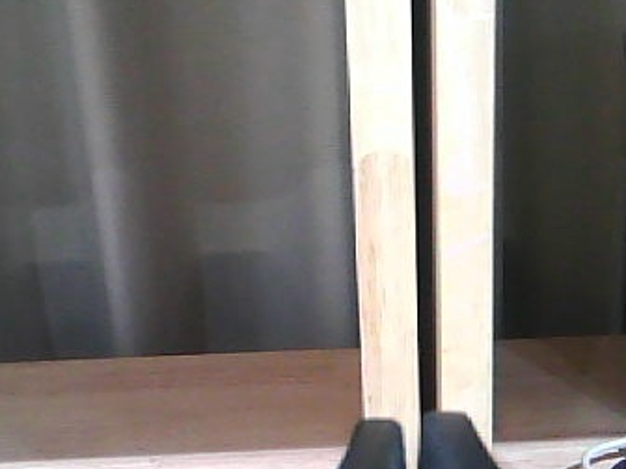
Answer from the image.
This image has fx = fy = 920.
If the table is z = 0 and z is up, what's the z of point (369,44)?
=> 0.230 meters
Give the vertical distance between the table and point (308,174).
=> 0.106 meters
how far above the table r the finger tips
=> 0.189 meters
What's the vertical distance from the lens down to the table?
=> 0.255 meters
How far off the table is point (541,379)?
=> 0.000 meters
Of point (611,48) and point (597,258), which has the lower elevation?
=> point (597,258)
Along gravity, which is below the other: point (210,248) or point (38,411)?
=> point (38,411)
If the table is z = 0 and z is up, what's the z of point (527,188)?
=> 0.092 meters
